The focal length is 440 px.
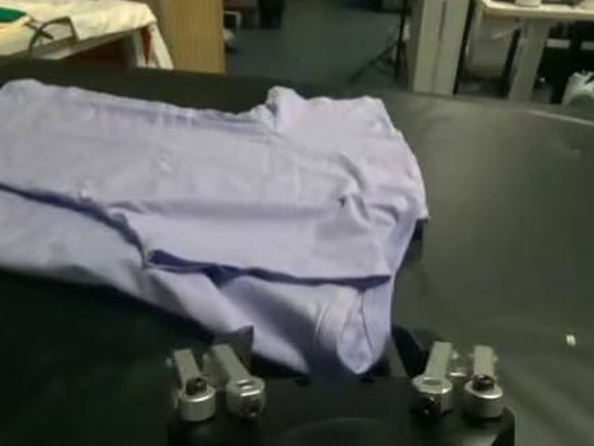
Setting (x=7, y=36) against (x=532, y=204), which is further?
(x=7, y=36)

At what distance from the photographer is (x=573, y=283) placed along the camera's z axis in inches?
11.14

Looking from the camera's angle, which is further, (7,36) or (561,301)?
(7,36)

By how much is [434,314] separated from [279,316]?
0.093 metres

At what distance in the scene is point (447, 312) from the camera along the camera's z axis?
0.261 m

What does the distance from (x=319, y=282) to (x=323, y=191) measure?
109 mm

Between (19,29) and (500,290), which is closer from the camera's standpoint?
(500,290)

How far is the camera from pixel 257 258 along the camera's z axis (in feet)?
0.922

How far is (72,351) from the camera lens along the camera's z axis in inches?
9.41

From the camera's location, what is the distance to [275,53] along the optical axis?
391.2 centimetres

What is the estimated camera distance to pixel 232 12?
464.6cm

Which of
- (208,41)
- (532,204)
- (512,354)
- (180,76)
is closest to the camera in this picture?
(512,354)

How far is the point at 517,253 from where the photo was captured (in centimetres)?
31.0

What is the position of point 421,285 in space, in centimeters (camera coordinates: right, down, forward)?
(8.1, 4.1, 28.1)

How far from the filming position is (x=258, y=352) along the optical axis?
0.247 meters

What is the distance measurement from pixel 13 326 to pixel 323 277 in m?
0.185

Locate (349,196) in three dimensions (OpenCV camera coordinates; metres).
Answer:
(0.041, -0.020, 0.338)

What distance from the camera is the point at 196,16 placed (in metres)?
2.461

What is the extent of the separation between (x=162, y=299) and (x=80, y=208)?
12.7 centimetres

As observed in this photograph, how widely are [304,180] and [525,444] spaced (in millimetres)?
247

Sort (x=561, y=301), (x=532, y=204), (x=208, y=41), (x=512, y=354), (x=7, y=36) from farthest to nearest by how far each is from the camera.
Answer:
(x=208, y=41), (x=7, y=36), (x=532, y=204), (x=561, y=301), (x=512, y=354)

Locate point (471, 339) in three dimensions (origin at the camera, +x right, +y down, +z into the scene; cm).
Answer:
(10.0, 6.6, 24.4)

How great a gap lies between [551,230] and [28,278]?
0.378 m
